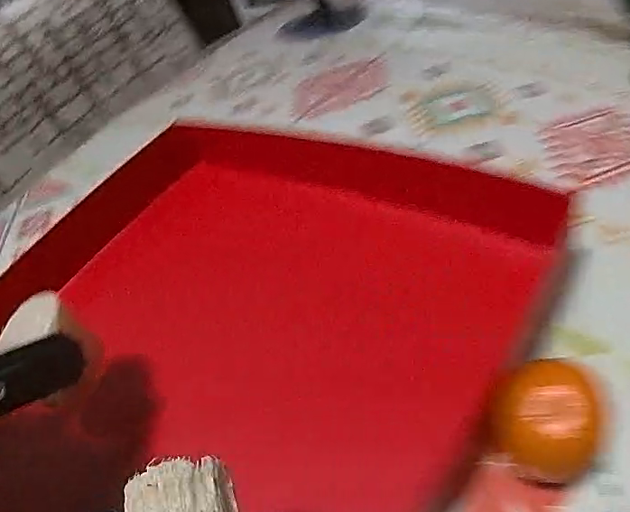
- How far apart are the point at (127, 68) and the point at (267, 22) in real space, point to point, in cm?
- 22.4 cm
- Is the point at (18, 460) further back in the scene than the point at (127, 68)?
- No
- How much farther away does the point at (267, 22) sit than the point at (347, 150), in cm?
- 29.2 cm
- Is the gap between the camera and the point at (79, 268) smaller than 20 cm?
- No
- does the camera sit more than 10 cm from the point at (433, 285)
- Yes
- What's the distance to the point at (451, 119) from the camera position, in cm?
- 32.8 cm
